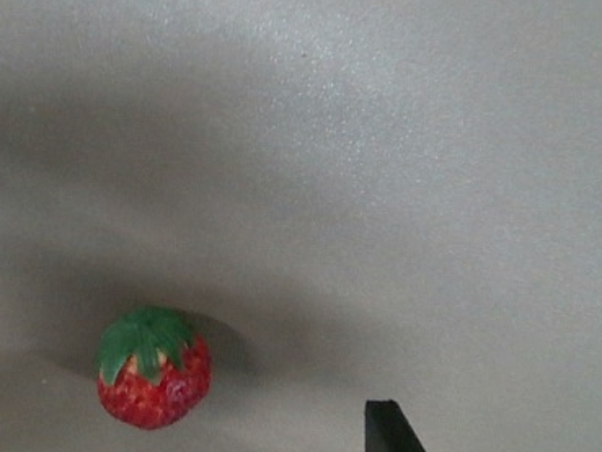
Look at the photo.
Prompt: depth of point (209,247)
(Unit: centimetres) Answer in a sentence.
Response: Its depth is about 17.9 cm.

Prompt: How far does point (545,278) lie from the point of view of this shot, in centimetres? Tell me briefly.
Response: 19.6 cm from the camera.

Prompt: Is the gap between the camera and point (221,420) smaller than 10 cm? Answer yes or no.
Response: No.

Prompt: At what distance from the camera does point (124,211) appear, in centimetres? Tell me briefly.
Response: About 17.3 cm from the camera.

Prompt: Compare point (181,374) with point (579,181): which one is closer to the camera? Answer in a sentence.
Response: Pretty sure it's point (181,374).

Prompt: How far into the scene is point (480,372), counting from the camera, in centimetres? Tell me briefly.
Response: Roughly 20.0 cm from the viewpoint.

Prompt: Please compute the straight-line distance between point (124,211) and point (480,372). (Unit: centimetres) Tell me briefly.
Response: Just about 11.7 cm.

Prompt: Compute the norm of the vector from point (221,420) to point (579,181). (Unit: centimetres) Tell me briefly.
Response: roughly 12.6 cm

